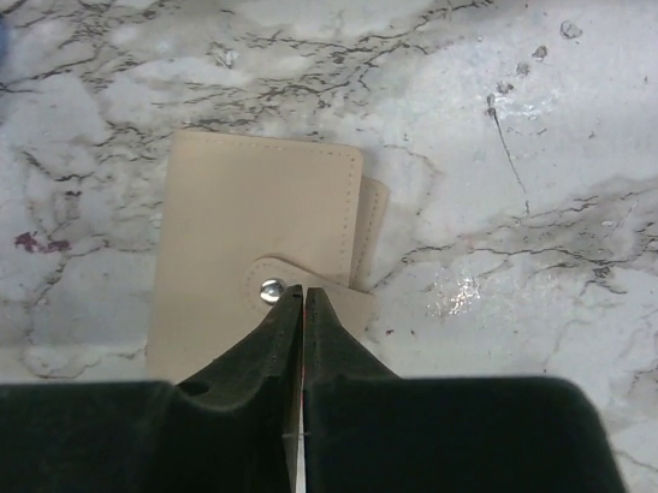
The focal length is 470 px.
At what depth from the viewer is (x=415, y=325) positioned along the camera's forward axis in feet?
0.603

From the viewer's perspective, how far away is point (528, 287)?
0.577 feet

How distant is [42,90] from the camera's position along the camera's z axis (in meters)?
0.182

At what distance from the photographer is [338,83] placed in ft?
0.554

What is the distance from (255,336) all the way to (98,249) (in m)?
0.121

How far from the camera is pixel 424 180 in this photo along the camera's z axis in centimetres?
17.2

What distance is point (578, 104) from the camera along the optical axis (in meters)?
0.161

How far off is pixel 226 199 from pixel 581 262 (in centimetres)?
13.2

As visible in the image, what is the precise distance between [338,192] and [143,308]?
3.79 inches

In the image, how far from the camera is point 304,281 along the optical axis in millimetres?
173

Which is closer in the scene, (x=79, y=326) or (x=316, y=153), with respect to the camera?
(x=316, y=153)

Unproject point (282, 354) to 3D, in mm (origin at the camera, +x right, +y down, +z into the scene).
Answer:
(-9, 21, 92)

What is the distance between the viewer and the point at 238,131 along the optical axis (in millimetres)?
176

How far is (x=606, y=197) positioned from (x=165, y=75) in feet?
0.549

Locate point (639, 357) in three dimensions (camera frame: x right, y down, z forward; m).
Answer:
(0.116, 0.042, 0.177)

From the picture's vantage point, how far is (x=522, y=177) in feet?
0.552

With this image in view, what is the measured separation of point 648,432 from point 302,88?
0.186 m

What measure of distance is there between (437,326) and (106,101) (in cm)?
15.5

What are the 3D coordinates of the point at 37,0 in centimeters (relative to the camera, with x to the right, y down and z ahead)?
(-11.1, -9.4, 17.5)

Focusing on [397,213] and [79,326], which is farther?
[79,326]
